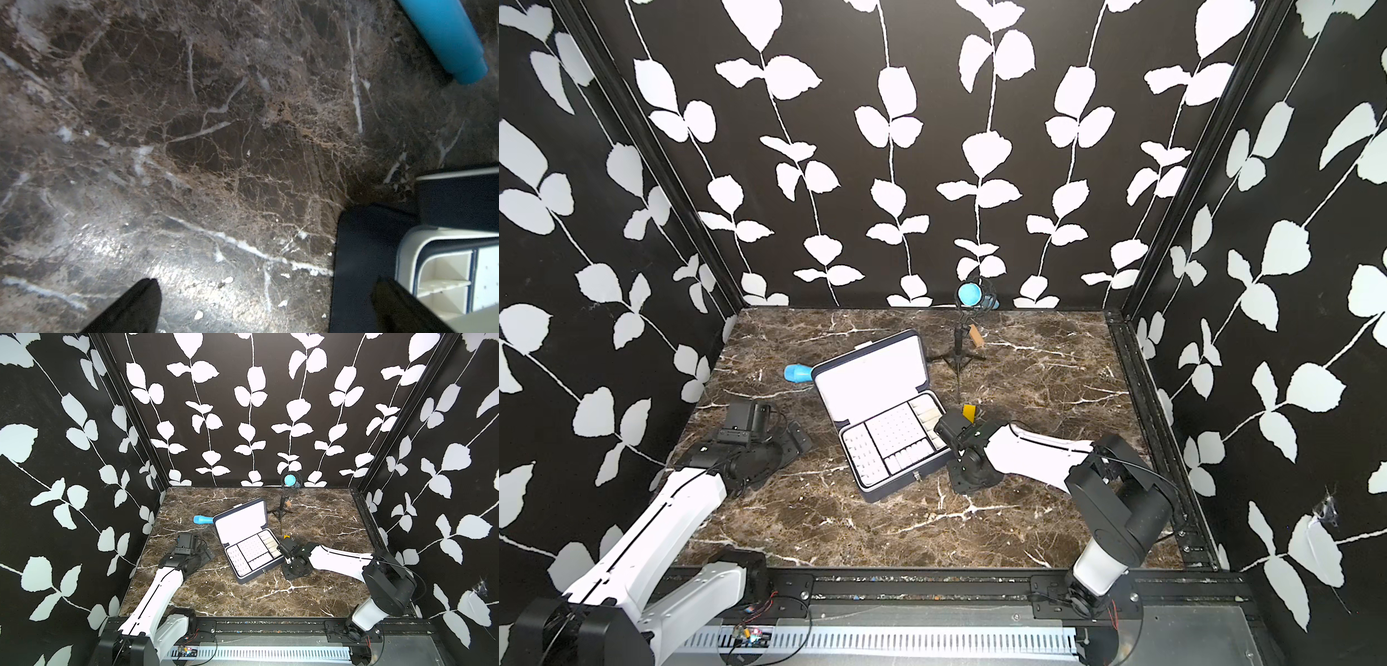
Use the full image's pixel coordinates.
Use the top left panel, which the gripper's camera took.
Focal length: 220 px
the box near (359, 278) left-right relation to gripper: right
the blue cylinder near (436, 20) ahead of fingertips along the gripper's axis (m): 0.17
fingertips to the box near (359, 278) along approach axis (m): 0.06
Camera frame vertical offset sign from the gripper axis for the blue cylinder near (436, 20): up
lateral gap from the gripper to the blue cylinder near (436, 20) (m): 0.15 right
